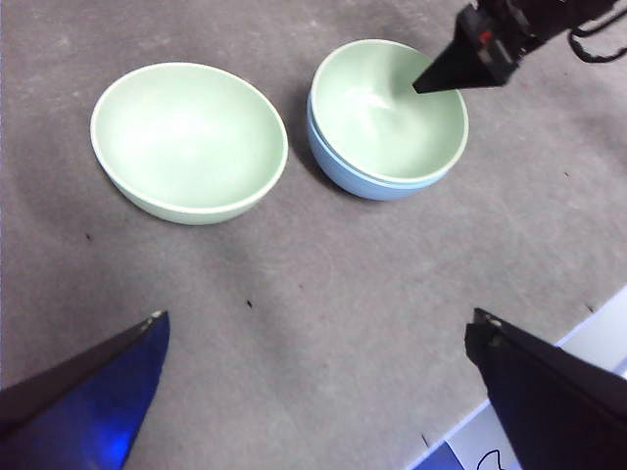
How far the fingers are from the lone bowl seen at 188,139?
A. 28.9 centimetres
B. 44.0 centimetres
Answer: A
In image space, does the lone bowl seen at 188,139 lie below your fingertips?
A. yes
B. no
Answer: B
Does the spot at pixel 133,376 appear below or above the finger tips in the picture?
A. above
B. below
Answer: B
